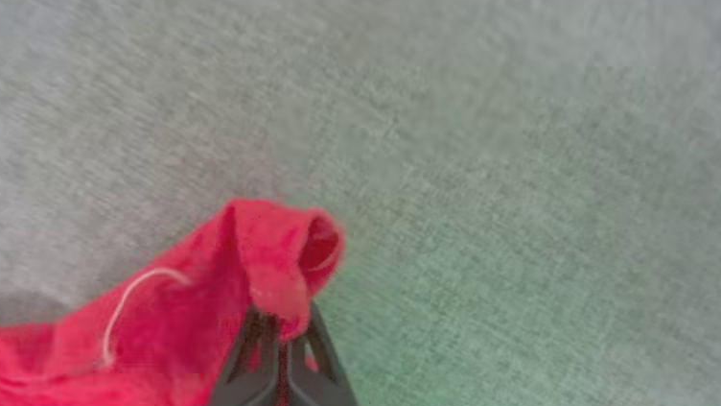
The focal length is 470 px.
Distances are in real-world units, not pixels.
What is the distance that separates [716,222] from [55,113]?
0.599ft

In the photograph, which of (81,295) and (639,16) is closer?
(81,295)

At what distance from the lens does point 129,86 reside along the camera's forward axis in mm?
114

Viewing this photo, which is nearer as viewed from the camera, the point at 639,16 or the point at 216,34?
the point at 216,34

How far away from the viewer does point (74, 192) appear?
111mm

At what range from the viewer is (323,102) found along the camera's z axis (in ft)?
0.408

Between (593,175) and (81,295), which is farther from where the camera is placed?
(593,175)

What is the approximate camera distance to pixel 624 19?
14.5 centimetres

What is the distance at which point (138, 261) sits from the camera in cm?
11.5

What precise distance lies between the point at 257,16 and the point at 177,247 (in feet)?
0.205

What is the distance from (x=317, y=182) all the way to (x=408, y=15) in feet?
0.164

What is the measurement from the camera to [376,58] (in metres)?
0.128

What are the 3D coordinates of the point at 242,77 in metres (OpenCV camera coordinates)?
(-0.030, -0.032, 0.120)

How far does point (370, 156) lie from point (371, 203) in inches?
0.47

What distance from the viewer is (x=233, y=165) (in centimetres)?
11.9

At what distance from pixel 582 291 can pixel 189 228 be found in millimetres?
107

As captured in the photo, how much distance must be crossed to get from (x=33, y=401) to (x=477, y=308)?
0.402 ft

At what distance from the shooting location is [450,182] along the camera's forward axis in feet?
0.430

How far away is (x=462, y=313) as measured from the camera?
0.430 ft

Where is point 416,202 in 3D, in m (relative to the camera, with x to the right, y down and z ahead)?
(0.014, 0.000, 0.129)

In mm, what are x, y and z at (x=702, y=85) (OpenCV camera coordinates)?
(95, -33, 150)
